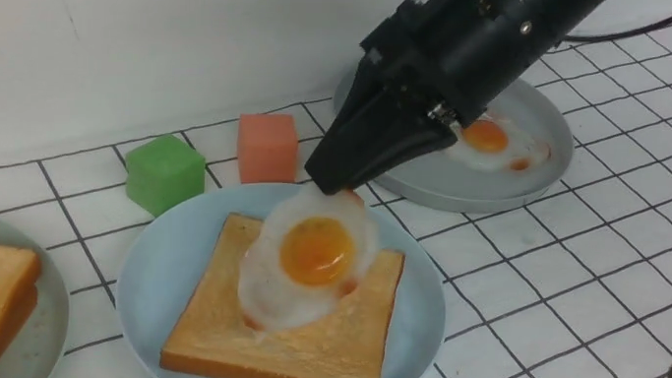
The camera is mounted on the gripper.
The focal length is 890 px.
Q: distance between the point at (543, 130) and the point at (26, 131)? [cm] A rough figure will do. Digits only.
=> 37
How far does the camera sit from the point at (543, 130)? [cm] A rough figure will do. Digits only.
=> 68
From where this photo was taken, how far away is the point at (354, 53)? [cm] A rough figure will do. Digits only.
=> 69
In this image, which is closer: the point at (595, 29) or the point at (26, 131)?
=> point at (26, 131)
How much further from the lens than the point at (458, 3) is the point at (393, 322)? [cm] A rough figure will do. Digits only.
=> 10
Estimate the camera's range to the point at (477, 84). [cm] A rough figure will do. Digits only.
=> 43
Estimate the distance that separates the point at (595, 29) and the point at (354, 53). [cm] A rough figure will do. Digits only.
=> 27
